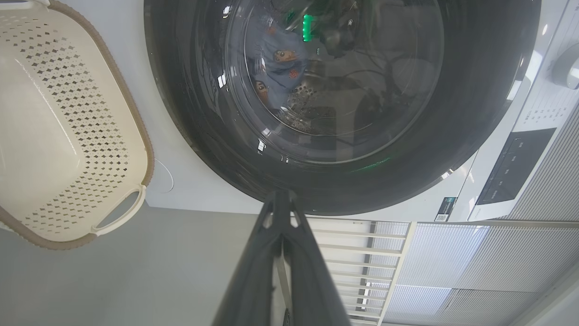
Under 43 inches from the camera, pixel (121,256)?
yes
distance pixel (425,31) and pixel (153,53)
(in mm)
352 millimeters
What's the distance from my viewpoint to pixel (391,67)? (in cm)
31.5 centimeters
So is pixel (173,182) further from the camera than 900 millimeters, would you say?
no
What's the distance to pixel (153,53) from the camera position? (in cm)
29.4 centimeters
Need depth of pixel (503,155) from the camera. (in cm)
34.5 centimeters
